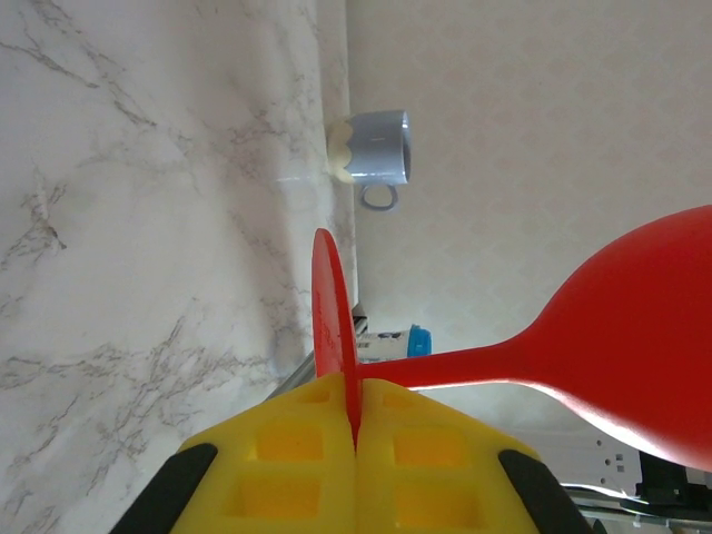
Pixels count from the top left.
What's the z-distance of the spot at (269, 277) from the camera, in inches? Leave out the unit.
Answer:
14.8
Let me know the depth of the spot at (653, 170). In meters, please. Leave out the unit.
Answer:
0.617
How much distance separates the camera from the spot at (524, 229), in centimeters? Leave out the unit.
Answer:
67.2
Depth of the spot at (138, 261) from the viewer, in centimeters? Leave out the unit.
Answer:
22.3
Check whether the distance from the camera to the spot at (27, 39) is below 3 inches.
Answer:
nope
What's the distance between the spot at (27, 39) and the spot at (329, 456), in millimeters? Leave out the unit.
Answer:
197
